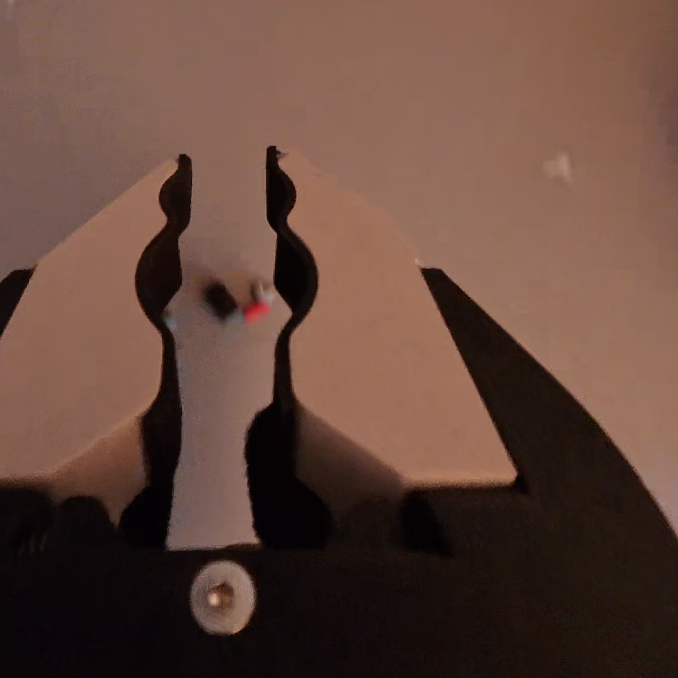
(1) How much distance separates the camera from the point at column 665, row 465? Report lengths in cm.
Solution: 26.6 centimeters
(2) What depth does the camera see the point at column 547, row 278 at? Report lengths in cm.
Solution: 24.3 centimeters
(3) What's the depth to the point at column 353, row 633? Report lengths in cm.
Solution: 5.5 centimeters
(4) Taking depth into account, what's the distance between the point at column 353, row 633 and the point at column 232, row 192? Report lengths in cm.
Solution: 17.2 centimeters
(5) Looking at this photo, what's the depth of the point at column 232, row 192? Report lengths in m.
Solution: 0.202 meters
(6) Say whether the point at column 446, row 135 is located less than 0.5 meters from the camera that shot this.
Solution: Yep
